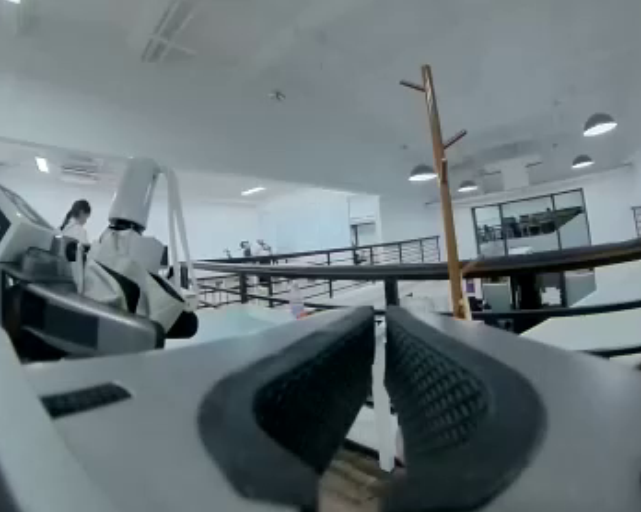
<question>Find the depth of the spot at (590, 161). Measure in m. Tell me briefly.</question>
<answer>The estimated depth of the spot at (590, 161) from the camera is 4.17m.</answer>
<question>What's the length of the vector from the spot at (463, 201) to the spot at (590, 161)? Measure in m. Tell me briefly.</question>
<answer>The direct distance between the spot at (463, 201) and the spot at (590, 161) works out to 3.33m.</answer>
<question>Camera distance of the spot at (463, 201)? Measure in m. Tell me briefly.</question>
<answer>The camera is separated from the spot at (463, 201) by 6.58m.</answer>
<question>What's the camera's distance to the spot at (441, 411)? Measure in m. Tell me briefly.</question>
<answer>Looking through the camera, the spot at (441, 411) is about 0.08m away.</answer>
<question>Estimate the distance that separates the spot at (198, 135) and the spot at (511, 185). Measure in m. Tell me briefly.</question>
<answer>The Euclidean distance from the spot at (198, 135) to the spot at (511, 185) measures 6.49m.</answer>
